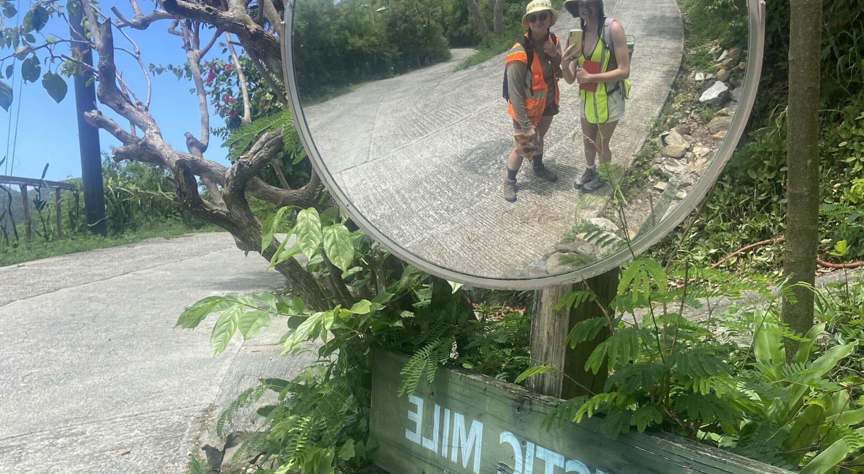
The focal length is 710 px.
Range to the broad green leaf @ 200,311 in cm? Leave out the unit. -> 149
